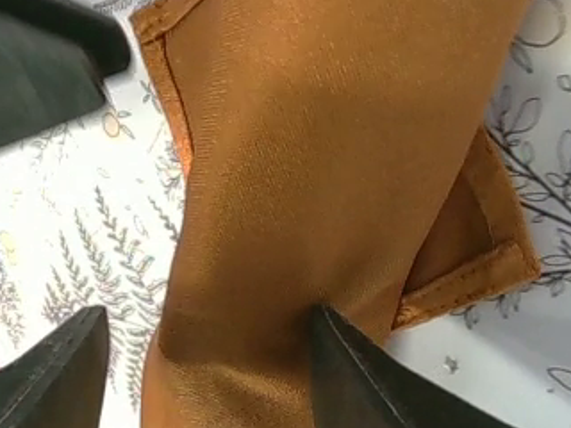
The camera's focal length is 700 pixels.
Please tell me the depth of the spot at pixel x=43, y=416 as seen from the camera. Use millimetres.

About 90 mm

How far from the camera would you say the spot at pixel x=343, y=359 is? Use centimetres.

About 11.1 cm

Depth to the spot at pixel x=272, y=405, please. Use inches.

About 6.0 in

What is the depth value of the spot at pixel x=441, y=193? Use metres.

About 0.137 m

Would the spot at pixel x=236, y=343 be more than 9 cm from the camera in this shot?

Yes

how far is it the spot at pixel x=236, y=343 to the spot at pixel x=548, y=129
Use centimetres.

About 7.3 cm

